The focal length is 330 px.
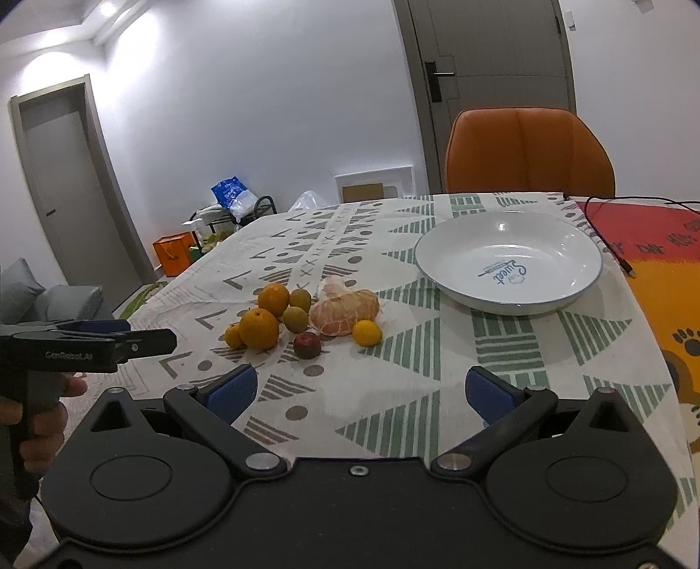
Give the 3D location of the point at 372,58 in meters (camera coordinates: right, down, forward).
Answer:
(0.069, -1.226, 1.425)

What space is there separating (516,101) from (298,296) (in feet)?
5.427

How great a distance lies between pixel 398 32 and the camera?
4.289 ft

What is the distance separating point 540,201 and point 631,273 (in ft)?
0.809

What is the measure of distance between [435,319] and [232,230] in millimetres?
2075

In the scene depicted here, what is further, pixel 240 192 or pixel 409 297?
pixel 240 192

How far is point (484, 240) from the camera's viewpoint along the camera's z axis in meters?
0.387

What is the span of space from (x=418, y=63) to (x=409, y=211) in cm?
135.3

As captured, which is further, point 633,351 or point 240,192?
point 240,192

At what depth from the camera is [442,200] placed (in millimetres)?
576

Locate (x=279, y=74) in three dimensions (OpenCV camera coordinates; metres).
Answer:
(-0.465, -1.252, 1.568)

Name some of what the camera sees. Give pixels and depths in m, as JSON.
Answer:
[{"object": "bowl", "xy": [510, 261], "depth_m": 0.356}, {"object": "peeled orange", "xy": [346, 312], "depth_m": 0.307}, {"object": "fruits", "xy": [302, 316], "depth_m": 0.325}]

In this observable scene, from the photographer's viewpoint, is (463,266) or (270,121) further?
(270,121)

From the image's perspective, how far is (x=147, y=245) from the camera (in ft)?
7.988

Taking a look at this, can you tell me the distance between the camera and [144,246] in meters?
2.406

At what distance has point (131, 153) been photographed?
6.744 ft

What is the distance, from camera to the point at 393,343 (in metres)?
0.288

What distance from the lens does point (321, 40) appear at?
141.4 cm
